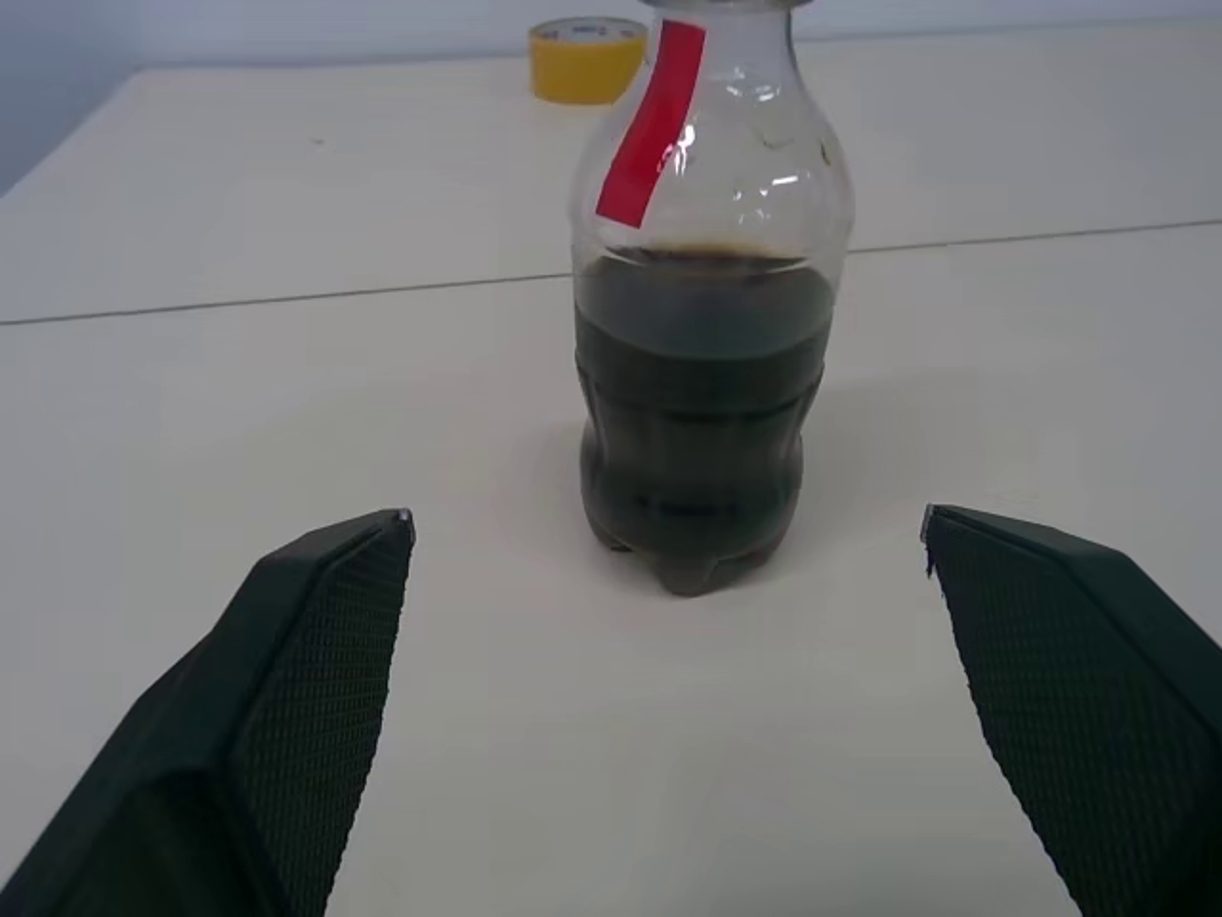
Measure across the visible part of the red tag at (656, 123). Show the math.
True span ≈ 1.0 cm
Edge pixels: (636, 116), (683, 133)
Span in the image = √((683 - 636)² + (133 - 116)²) = 50 px
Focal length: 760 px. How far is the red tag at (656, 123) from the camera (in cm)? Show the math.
Depth = focal length × true span / span in the image = 760 × 1.0 / 50 = 15.2 cm
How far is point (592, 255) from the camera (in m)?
0.166
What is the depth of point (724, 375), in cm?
16.5
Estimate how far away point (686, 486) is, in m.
0.185
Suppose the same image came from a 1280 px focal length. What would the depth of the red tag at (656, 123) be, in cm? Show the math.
Depth = focal length × true span / span in the image = 1280 × 1.0 / 50 = 25.6 cm
